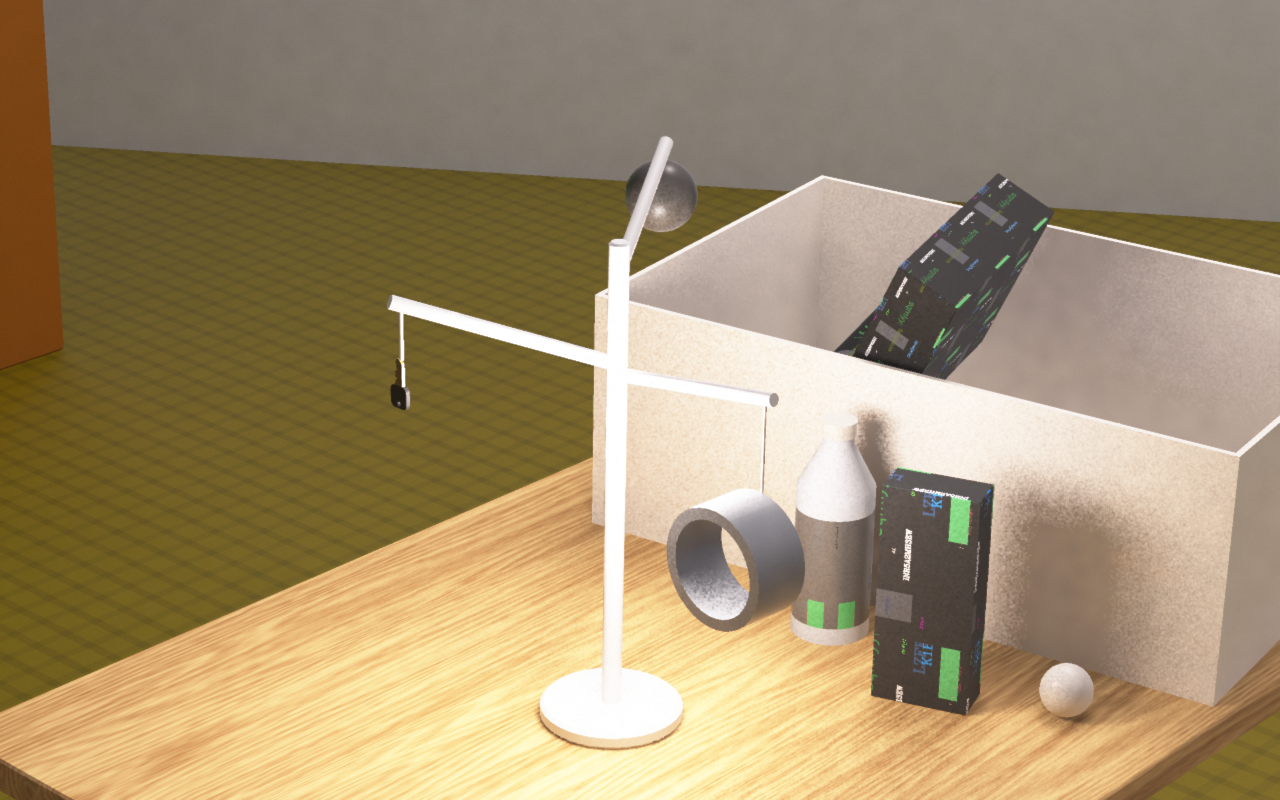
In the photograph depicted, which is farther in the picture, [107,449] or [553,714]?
[107,449]

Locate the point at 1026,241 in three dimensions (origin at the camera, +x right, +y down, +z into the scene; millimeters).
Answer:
(325, -133, 2535)

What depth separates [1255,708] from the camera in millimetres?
2439

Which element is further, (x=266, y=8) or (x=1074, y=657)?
(x=266, y=8)

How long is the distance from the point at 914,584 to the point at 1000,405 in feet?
0.567

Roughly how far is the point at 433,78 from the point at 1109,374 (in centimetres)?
282.6

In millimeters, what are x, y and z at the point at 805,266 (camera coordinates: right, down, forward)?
(162, -131, 2943)

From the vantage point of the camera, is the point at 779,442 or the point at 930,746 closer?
the point at 930,746

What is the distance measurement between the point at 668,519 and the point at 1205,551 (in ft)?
1.675

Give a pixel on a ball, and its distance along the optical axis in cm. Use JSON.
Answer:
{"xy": [1066, 690], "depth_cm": 237.4}

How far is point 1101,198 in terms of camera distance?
5390 millimetres

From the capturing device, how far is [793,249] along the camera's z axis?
9.559 ft

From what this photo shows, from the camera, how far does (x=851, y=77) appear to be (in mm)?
5367

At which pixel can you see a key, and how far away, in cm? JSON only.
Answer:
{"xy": [399, 388], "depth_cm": 223.1}

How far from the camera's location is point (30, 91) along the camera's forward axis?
14.798 feet

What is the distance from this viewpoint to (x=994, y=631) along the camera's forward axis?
251.2 cm

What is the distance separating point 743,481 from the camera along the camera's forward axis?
2.606m

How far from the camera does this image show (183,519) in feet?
13.590

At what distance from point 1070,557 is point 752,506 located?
38.8cm
